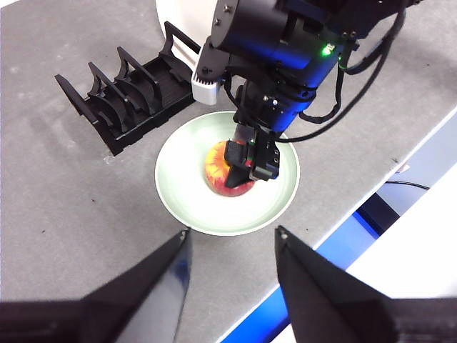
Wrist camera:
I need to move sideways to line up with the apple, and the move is 1 in left.
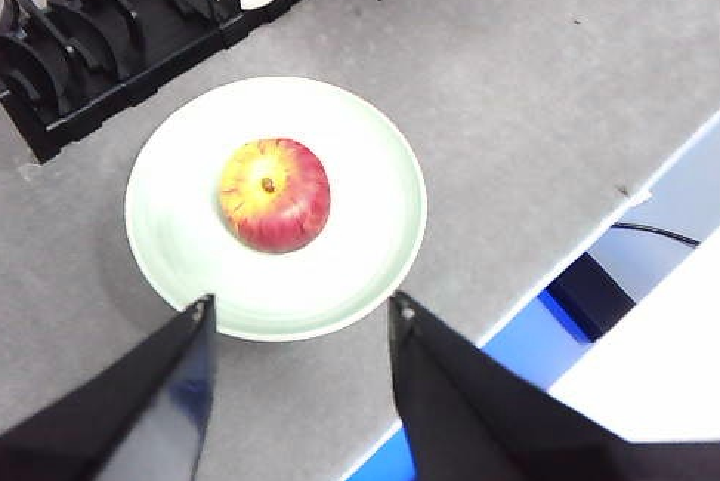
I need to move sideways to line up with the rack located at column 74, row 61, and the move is 6 in left.
